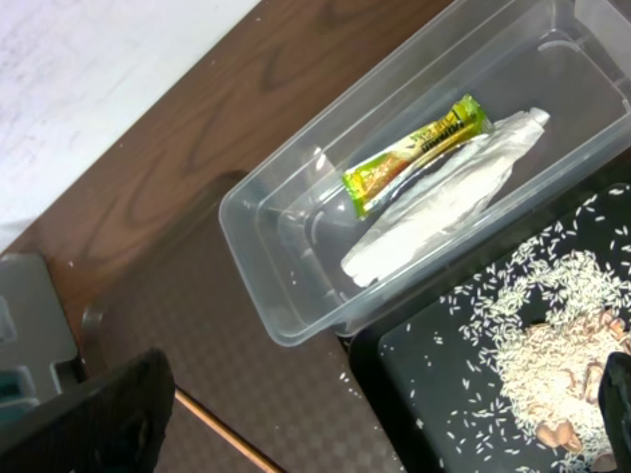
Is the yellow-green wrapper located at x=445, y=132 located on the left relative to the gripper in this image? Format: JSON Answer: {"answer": false}
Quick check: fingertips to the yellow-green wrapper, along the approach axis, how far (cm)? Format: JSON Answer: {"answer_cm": 28.6}
